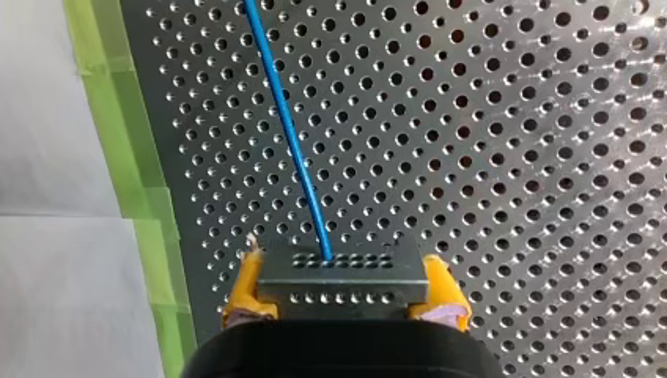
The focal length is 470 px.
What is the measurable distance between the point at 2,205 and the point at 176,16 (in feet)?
0.86

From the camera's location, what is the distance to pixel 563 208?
31.6 cm

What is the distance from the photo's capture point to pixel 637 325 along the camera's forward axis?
32.4cm

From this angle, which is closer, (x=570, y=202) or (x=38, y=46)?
(x=570, y=202)

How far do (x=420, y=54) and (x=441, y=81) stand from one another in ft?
0.07

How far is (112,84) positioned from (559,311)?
1.220ft

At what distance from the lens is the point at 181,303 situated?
41.9cm

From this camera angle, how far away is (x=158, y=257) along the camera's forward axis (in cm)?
41.0

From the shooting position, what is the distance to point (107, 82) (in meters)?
0.37

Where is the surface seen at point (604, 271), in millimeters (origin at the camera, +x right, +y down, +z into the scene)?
(181, 47, 319)

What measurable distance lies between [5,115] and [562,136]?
442mm

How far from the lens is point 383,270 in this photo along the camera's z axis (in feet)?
0.37

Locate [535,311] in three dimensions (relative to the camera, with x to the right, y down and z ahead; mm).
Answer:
(142, 77, 339)

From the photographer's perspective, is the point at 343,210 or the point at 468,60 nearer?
the point at 468,60

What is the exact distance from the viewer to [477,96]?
0.998 feet

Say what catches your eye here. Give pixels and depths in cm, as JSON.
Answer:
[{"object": "small grey connector", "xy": [342, 273], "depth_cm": 11.3}]

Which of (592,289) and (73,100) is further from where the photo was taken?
(73,100)

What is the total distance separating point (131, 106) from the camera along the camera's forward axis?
1.217 ft
